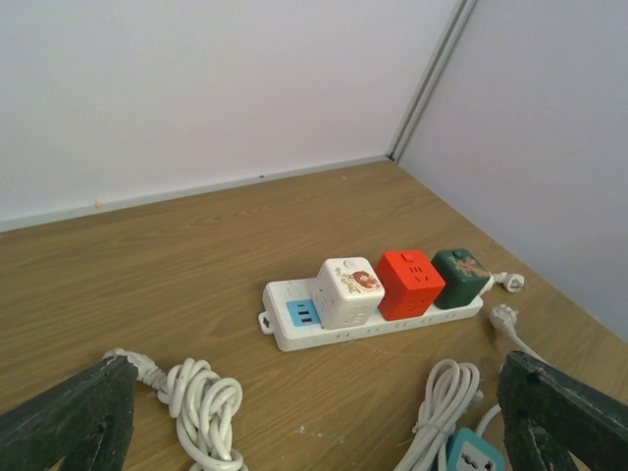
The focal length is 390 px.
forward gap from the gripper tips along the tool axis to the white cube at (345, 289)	25.8 centimetres
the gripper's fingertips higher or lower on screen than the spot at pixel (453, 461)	higher
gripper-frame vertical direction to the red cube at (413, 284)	down
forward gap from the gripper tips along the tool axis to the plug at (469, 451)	16.7 centimetres
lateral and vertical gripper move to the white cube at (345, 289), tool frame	3.3 centimetres right; 14.1 centimetres down
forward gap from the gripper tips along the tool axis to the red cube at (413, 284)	29.2 centimetres
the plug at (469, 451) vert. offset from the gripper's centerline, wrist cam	26.3 centimetres down
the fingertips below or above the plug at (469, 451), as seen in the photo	above
